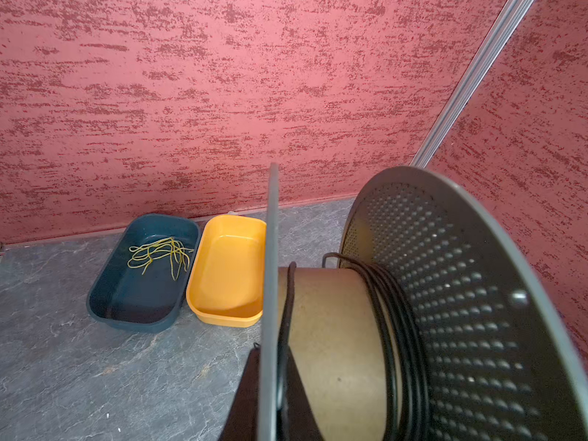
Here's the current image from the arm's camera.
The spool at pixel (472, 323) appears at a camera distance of 9.2 centimetres.
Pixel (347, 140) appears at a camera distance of 70.1 centimetres.
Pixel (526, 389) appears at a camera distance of 7.5 centimetres.
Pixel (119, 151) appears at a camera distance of 47.7 centimetres.
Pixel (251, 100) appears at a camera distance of 51.2 centimetres.
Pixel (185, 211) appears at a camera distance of 65.5 centimetres.
